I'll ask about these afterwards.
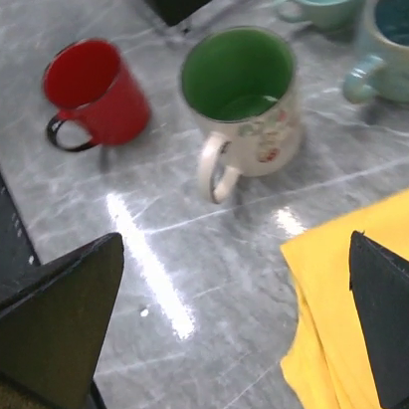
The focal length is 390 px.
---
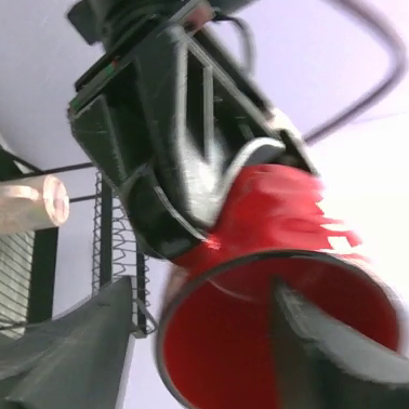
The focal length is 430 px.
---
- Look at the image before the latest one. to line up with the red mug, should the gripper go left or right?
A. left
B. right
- A
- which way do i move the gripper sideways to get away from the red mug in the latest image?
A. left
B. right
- A
